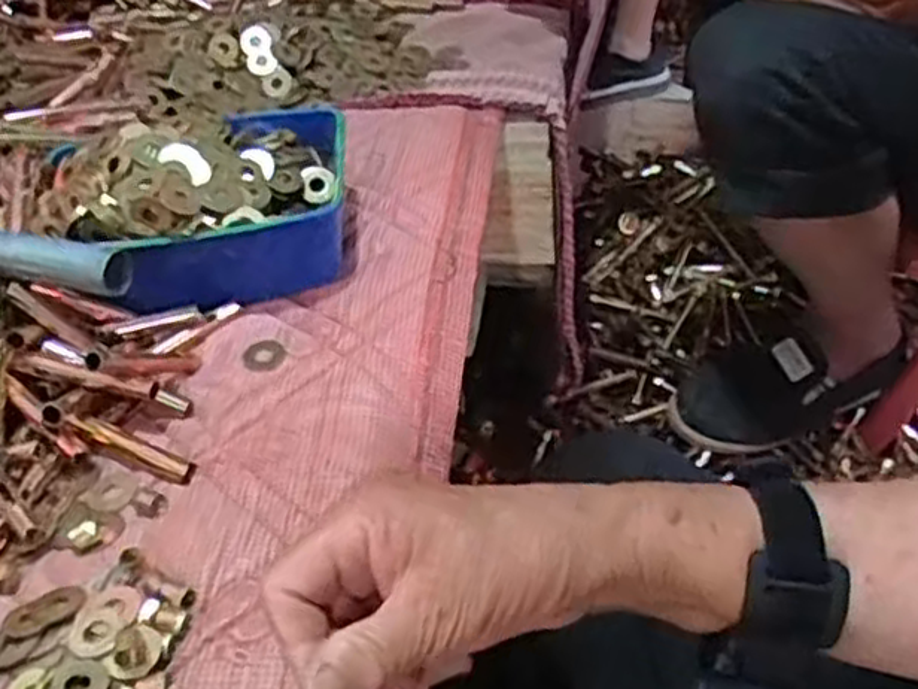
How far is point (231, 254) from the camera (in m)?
0.593
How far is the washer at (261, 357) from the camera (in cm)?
57.4
